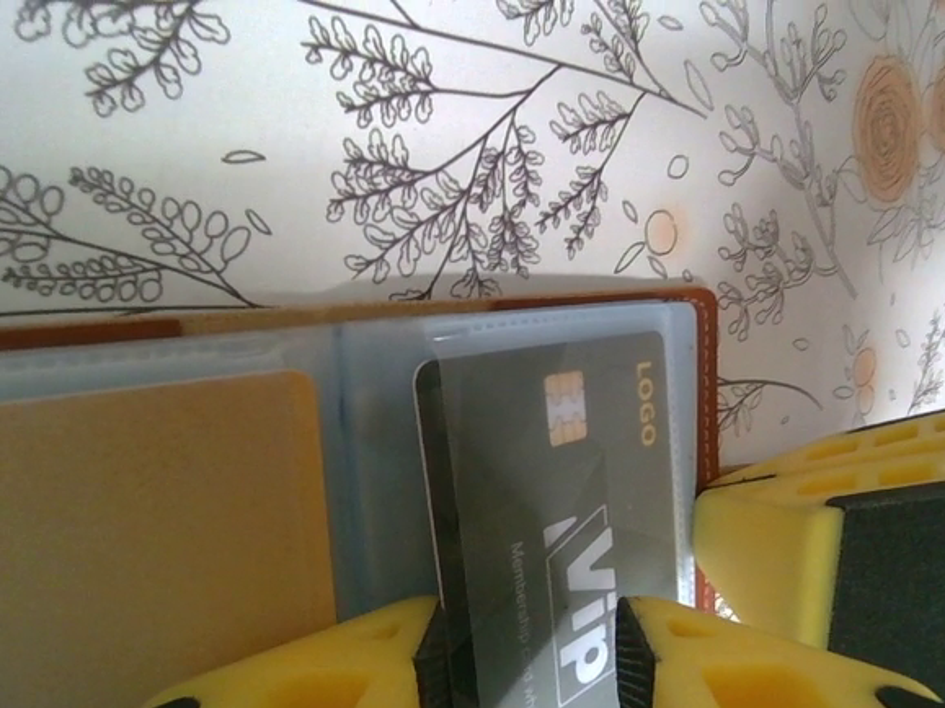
Operator: Tell me whether the hand should shift up or down, as the wrist camera sees it, to point at the grey VIP card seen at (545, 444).
[1] up [2] down
Robot: 1
Operator: Quick check: fingertips to the grey VIP card, along the approach axis, how far?
[1] 1.1 in [2] 0.6 in
Robot: 2
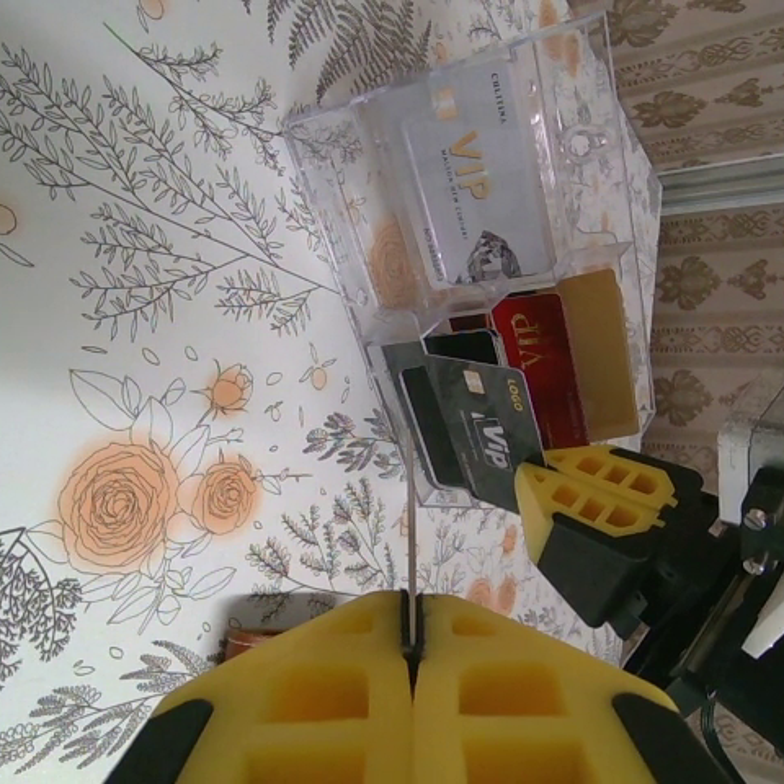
Operator: Quick check: fingertips to the dark card seen at (482, 399), along the approach axis, how far?
[1] 6.9 in [2] 4.2 in
Robot: 1
